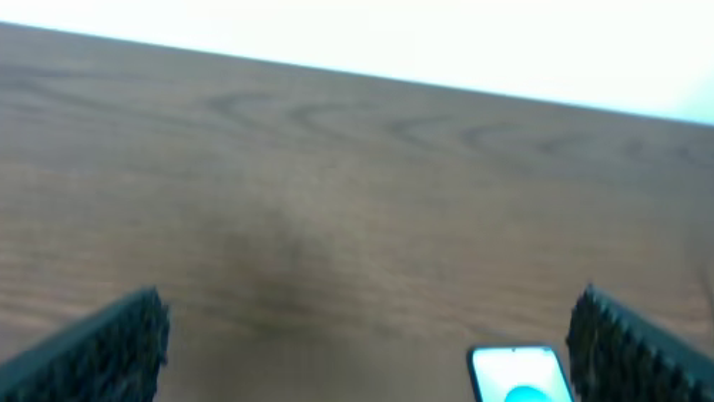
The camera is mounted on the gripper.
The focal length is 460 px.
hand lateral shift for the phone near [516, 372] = Right 10.9 cm.
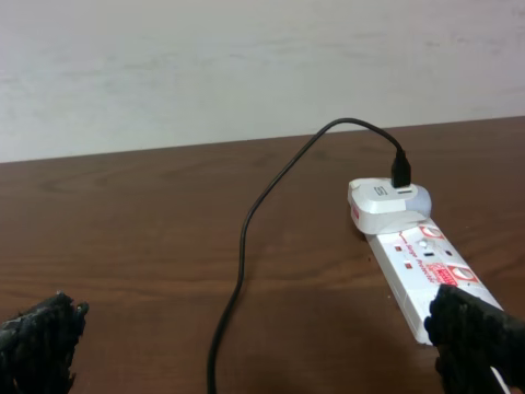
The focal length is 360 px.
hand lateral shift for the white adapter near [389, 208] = Right 13.2 cm.
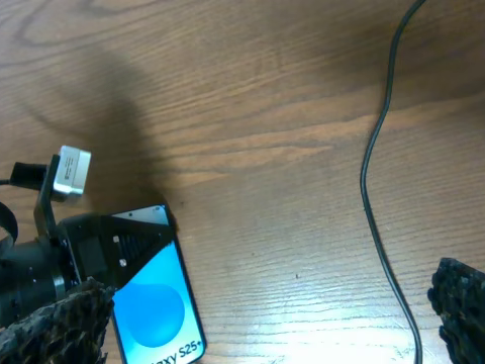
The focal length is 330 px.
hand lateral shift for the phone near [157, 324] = Left 9.6 cm.
